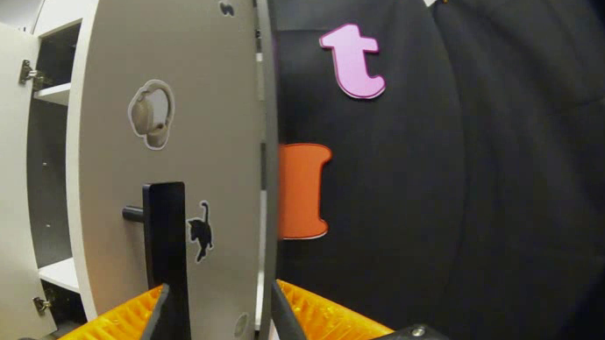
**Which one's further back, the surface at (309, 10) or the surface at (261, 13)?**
The surface at (309, 10)

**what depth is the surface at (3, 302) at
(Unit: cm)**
23.9 centimetres

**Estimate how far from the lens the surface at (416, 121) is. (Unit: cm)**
71.2 centimetres

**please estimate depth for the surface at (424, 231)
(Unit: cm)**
69.9 centimetres

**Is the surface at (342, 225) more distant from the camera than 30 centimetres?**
Yes

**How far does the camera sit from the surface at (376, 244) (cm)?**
69.4 centimetres

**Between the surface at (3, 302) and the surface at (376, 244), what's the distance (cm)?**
87.5 centimetres

